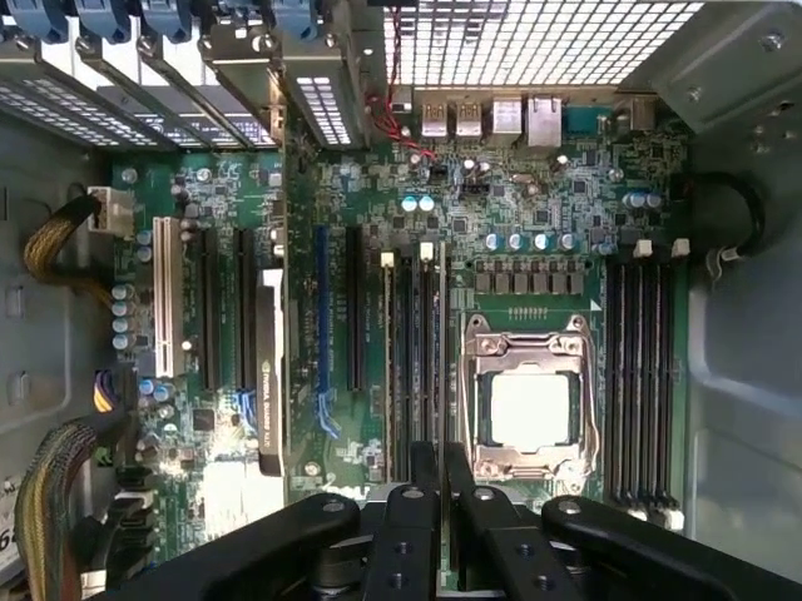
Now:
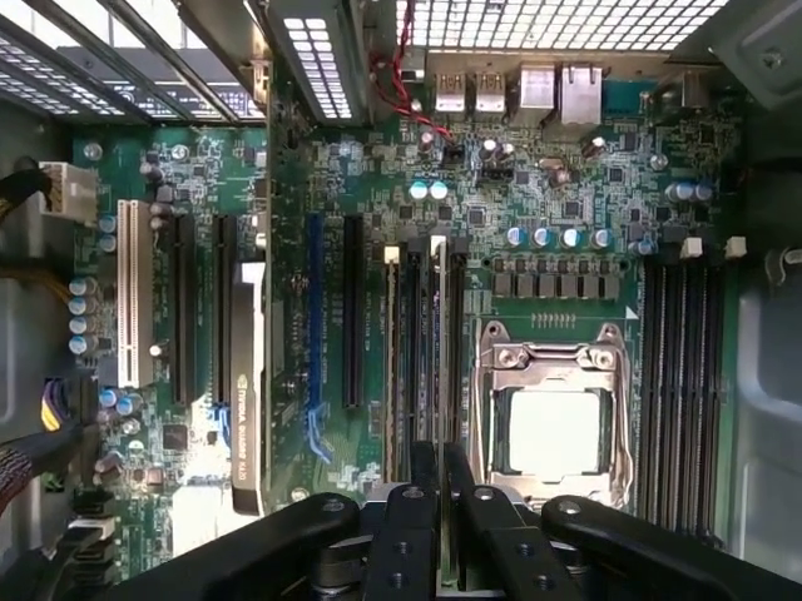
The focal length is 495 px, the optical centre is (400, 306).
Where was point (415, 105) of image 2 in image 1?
[404, 131]
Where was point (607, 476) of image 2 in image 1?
[576, 446]
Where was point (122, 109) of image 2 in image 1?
[155, 140]
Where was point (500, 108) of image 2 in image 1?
[477, 132]
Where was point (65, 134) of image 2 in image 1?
[106, 161]
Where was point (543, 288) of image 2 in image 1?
[517, 285]
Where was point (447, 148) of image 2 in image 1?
[433, 167]
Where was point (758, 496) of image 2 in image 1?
[705, 460]
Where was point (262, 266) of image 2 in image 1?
[280, 271]
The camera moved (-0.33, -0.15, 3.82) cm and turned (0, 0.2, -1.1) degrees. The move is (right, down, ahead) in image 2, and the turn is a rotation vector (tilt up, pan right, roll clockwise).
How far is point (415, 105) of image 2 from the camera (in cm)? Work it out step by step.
Match in image 1: (404, 131)
Lens distortion: small
Without the rotation = (404, 131) rotated by (0, -0.2, 1.1) degrees = (406, 131)
Shift in y = 131 - 105 = 26 px
Pixels from centre = 131 - 306 = -175 px
Depth = (focal length · move down - pixels from centre · move ahead) / shift = (495 · (-0.15) - (-175) · 3.82) / 26 = (-74.25 - (-668.5)) / 26 = 594.25 / 26 = 22.9 cm
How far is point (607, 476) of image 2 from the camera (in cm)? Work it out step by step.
Match in image 1: (576, 446)
Lens distortion: small
Without the rotation = (576, 446) rotated by (0, -0.2, 1.1) degrees = (571, 449)
Shift in x = 571 - 607 = -36 px
Pixels from centre = 571 - 400 = 171 px
Depth = (focal length · move right - pixels from centre · move ahead) / shift = (495 · (-0.33) - 171 · 3.82) / (-36) = (-163.35 - 653.22) / (-36) = -816.57 / (-36) = 22.7 cm
